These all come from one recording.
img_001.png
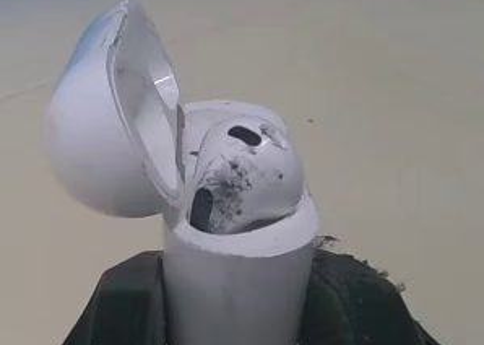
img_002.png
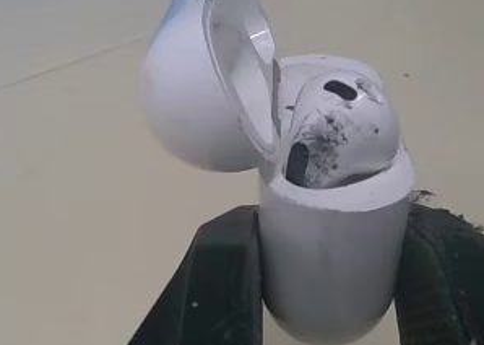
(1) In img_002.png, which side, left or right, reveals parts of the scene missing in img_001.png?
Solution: Left
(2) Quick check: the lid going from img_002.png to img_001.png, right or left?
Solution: Left
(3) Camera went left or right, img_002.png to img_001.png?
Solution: Right
